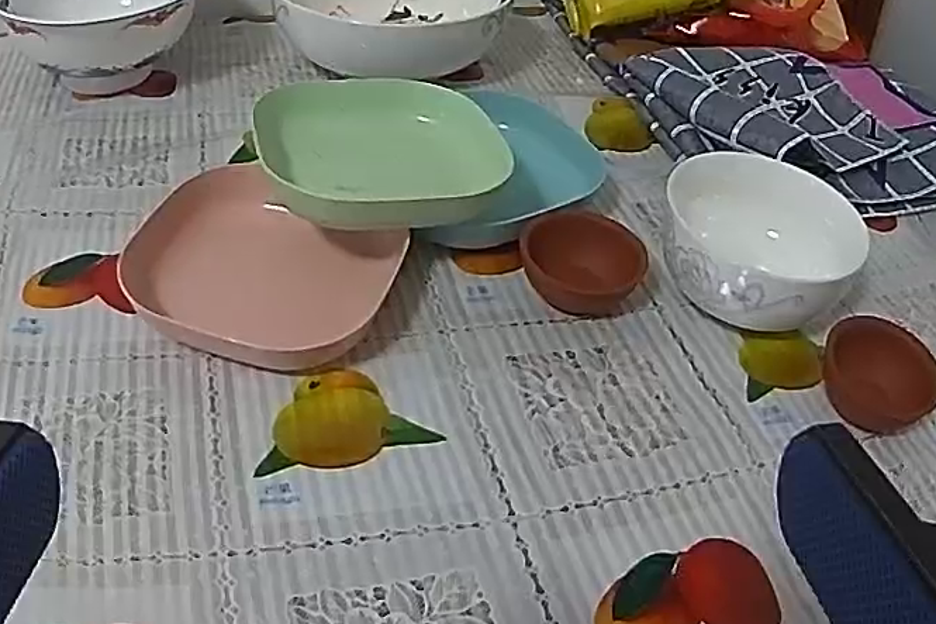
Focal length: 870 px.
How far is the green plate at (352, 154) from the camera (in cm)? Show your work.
Real span ~ 14.4 cm
Opposite edges: (260, 158), (508, 147)
Span in the image = sqrt((508 - 260)**2 + (158 - 147)**2) = 248 px
Depth = focal length * real span / span in the image = 870 * 14.4 / 248 = 50.5 cm
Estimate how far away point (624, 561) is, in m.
0.34
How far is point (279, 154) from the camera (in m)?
0.51
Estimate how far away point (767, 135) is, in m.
0.52
